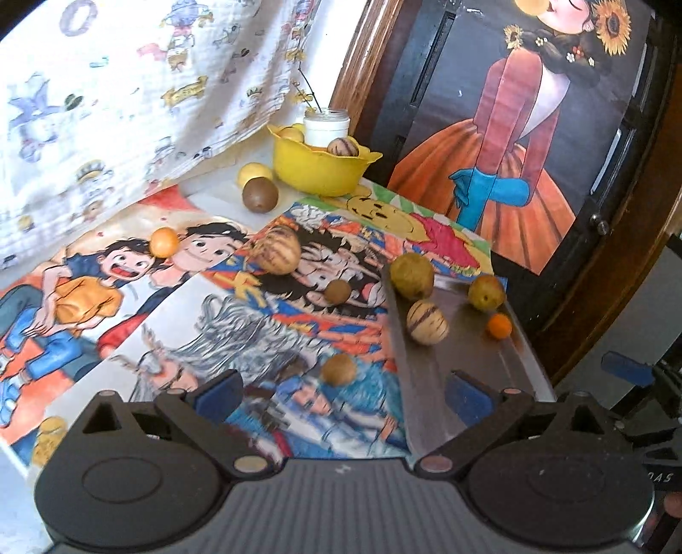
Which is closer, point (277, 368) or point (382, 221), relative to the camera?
point (277, 368)

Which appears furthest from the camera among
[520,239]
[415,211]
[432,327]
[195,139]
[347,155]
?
[520,239]

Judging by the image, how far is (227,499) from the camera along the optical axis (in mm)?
48

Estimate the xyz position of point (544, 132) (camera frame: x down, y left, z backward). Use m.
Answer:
(-0.476, -0.584, -0.692)

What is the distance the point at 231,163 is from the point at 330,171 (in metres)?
0.182

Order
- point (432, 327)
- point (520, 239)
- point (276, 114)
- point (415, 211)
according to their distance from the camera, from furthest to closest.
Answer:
1. point (520, 239)
2. point (415, 211)
3. point (276, 114)
4. point (432, 327)

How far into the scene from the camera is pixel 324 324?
0.314 meters

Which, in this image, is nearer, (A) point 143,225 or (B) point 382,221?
(A) point 143,225

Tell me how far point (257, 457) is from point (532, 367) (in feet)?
1.252

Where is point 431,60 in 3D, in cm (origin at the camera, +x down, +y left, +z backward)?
(-65.1, -24.2, -67.3)

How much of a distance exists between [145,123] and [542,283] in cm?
115.4

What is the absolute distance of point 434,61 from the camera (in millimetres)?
673

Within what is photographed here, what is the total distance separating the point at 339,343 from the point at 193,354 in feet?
0.445

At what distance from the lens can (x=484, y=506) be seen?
0.044m

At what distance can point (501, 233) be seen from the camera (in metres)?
0.901

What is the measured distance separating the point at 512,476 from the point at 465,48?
3.184 feet

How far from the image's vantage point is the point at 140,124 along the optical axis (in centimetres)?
23.5

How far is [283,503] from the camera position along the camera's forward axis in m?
0.049

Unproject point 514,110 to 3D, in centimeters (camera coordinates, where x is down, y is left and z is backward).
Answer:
(-52.5, -48.3, -68.7)

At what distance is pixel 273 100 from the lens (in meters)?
0.476

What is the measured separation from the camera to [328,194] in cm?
56.0

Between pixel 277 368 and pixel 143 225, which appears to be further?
pixel 143 225

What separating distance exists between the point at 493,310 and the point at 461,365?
0.404ft
